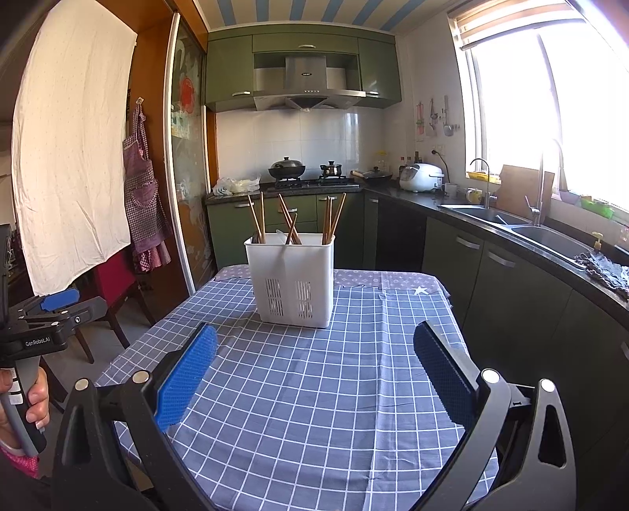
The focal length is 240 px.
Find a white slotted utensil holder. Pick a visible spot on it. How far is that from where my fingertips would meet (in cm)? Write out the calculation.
Where the fingertips would meet: pixel (314, 326), depth ≈ 12.9 cm
White slotted utensil holder: pixel (293, 277), depth ≈ 38.9 cm
Forward = object depth − fingertip depth = 38.9 − 12.9 = 26.0 cm
Right of the fingertips ≈ -3.3 cm
Down from the fingertips ≈ -0.7 cm
Straight-line distance = √(forward² + right² + down²) = √(26.0² + (-3.3)² + (-0.7)²) = 26.2 cm
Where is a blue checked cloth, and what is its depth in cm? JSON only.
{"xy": [315, 393], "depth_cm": 28.9}
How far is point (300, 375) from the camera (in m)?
0.32
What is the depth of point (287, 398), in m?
0.28
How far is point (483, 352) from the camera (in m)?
0.73
